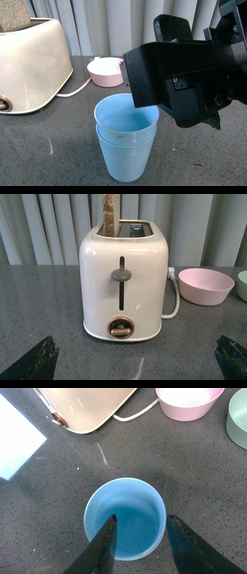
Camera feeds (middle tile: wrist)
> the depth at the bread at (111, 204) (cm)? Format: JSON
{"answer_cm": 29.9}
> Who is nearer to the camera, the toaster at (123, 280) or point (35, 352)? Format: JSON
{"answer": "point (35, 352)"}
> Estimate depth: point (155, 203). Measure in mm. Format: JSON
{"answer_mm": 556}
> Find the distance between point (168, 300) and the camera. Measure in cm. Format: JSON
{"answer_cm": 43.1}
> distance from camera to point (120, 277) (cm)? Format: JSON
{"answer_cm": 22.3}
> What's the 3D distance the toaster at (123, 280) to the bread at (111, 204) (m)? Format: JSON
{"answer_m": 0.140}
